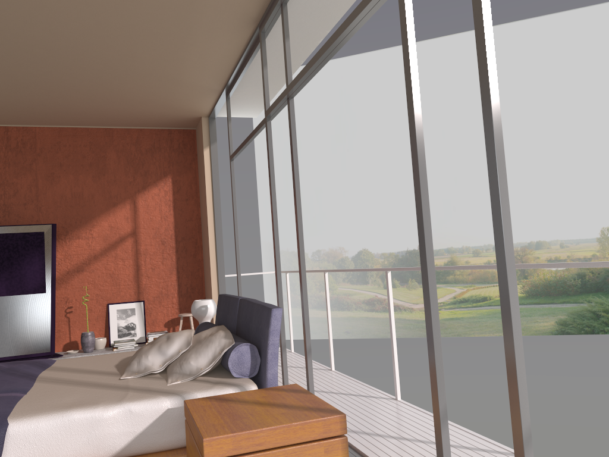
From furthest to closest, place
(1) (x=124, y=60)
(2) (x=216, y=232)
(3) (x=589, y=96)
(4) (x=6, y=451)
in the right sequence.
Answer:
(3) (x=589, y=96), (2) (x=216, y=232), (1) (x=124, y=60), (4) (x=6, y=451)

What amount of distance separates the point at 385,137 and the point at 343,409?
66.7 ft

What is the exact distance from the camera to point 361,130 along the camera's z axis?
23.6 metres

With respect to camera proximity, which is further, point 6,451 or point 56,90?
point 56,90

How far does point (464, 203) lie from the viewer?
2195cm

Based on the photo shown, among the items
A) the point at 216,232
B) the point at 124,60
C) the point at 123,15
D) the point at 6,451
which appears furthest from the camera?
the point at 216,232

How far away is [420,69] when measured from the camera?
897 inches

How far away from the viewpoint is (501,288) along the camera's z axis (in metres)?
1.77

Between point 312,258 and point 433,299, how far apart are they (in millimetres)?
22110

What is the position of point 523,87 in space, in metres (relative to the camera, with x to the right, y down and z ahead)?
(8.86, -5.68, 21.31)

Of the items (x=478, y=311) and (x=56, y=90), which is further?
(x=478, y=311)

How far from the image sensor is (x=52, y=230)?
6355 millimetres

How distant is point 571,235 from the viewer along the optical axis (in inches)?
807

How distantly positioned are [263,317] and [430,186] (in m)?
20.4

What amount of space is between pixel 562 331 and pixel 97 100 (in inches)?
782

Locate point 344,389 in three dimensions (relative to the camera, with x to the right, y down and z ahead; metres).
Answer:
(0.34, 1.37, 4.48)

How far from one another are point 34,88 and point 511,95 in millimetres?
19940

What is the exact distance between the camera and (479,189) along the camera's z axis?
2176 cm

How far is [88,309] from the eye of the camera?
6763 millimetres

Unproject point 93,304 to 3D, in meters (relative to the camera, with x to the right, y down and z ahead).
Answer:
(-2.72, 0.98, 6.79)

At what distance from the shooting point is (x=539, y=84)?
831 inches

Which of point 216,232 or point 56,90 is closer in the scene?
point 56,90

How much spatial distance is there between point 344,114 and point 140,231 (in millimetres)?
18110
